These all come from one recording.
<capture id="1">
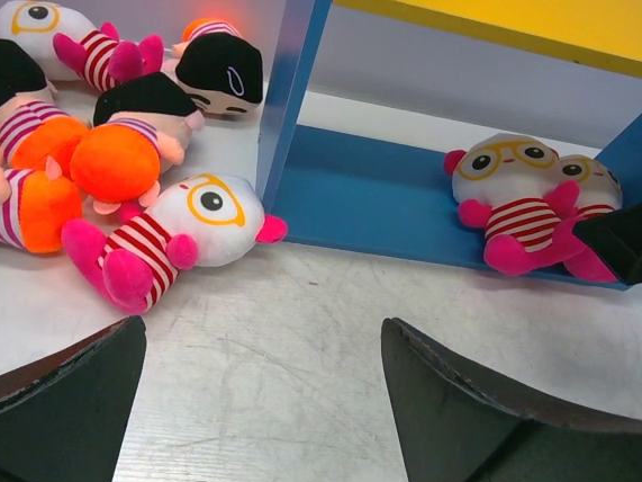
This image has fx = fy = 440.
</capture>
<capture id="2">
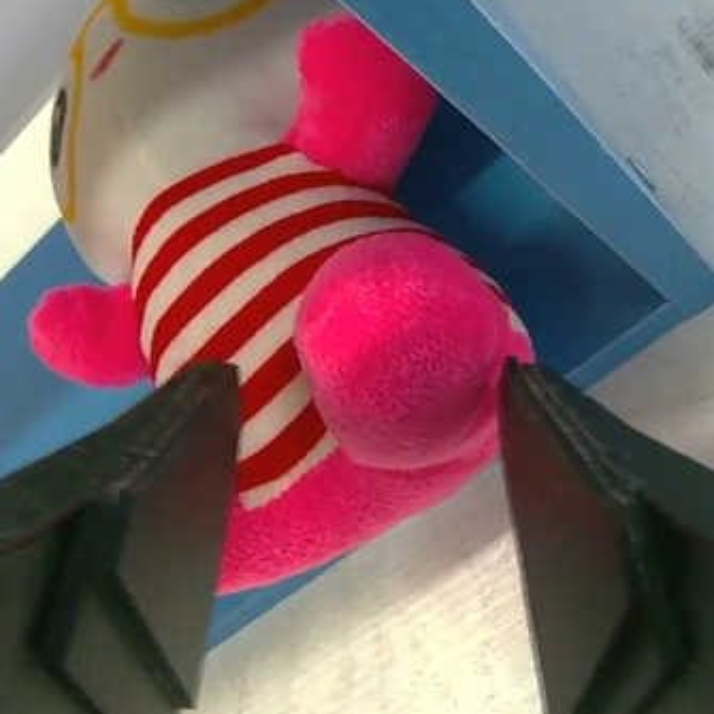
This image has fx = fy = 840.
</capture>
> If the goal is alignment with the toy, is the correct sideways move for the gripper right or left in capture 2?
left
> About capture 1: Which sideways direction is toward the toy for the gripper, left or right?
left
